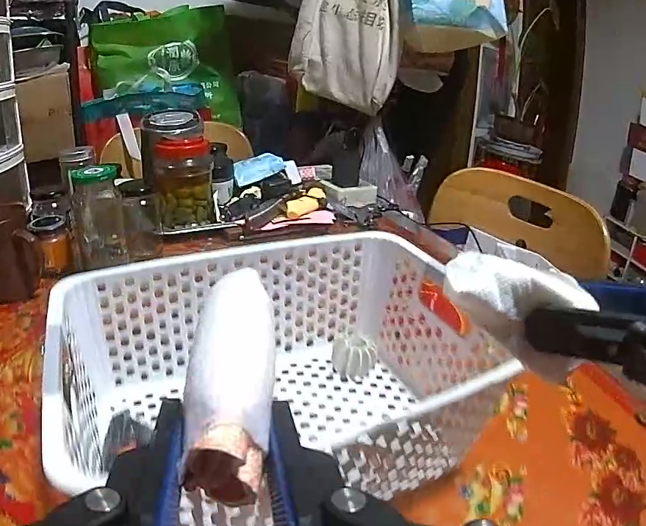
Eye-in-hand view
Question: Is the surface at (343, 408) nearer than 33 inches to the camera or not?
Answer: yes

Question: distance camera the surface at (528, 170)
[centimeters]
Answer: 212.6 centimeters

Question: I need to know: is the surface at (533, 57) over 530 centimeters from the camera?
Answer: no

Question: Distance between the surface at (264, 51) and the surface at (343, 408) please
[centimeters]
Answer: 130.0 centimeters

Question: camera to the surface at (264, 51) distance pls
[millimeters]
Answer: 1367 millimeters

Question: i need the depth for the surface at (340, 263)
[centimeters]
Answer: 42.1 centimeters

